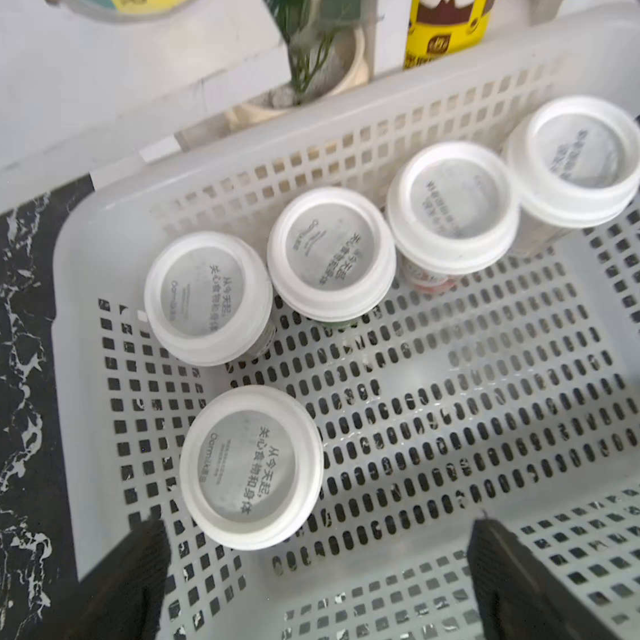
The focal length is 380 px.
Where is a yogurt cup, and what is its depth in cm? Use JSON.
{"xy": [251, 464], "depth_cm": 17.8}
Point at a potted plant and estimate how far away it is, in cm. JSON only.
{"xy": [315, 18], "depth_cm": 21.1}
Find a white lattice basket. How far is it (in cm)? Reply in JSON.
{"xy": [628, 396], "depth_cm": 24.6}
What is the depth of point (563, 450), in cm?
24.1
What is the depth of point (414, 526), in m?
0.238
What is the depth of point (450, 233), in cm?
20.0
